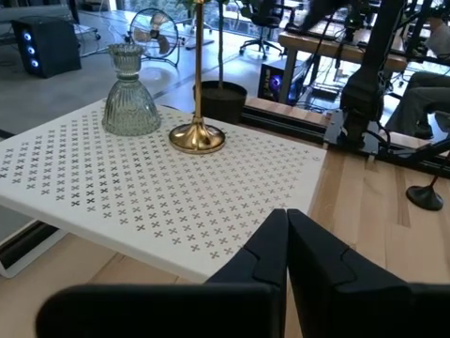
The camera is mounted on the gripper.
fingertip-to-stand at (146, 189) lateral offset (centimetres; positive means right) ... -11.6
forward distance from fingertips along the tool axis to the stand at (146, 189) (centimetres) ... 16.4
